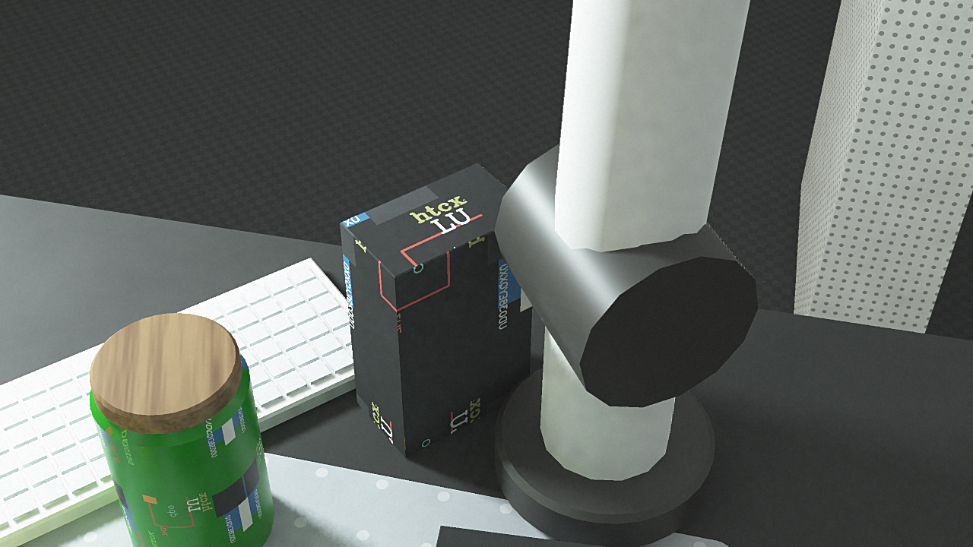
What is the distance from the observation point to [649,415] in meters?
0.753

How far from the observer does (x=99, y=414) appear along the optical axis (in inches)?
27.30

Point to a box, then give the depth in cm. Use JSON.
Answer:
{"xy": [434, 310], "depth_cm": 77.2}

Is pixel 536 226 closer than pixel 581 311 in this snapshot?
No

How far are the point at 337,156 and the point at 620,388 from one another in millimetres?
1969

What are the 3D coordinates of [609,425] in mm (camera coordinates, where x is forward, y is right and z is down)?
(751, 73, 90)

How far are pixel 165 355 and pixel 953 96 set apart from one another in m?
1.300

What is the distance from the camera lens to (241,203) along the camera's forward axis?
2486mm

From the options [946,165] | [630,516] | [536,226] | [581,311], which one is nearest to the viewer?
[581,311]

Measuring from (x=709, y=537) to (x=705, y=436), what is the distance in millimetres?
64

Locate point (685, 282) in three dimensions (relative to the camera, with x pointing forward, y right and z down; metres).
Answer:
(0.657, 0.104, 0.005)

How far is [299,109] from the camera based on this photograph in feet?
8.950

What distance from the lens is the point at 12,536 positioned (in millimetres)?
781

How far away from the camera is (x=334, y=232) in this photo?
242.4cm

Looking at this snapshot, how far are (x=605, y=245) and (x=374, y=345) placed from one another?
20.6 centimetres

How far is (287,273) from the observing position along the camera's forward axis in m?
0.954

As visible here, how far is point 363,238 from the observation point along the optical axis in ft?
2.484
